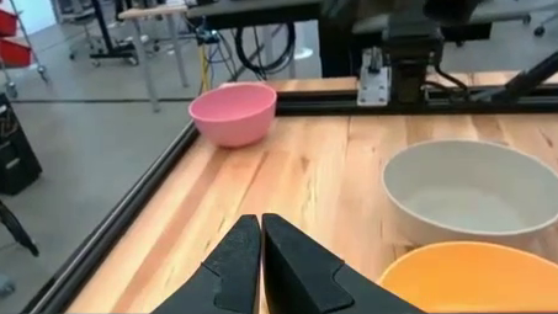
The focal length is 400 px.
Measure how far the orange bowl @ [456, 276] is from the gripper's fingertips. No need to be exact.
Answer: Roughly 0.32 m.
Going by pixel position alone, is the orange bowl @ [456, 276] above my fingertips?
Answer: No.
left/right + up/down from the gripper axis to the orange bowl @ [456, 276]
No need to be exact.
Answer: 0.20 m right, then 0.16 m down.
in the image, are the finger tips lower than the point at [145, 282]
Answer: No.
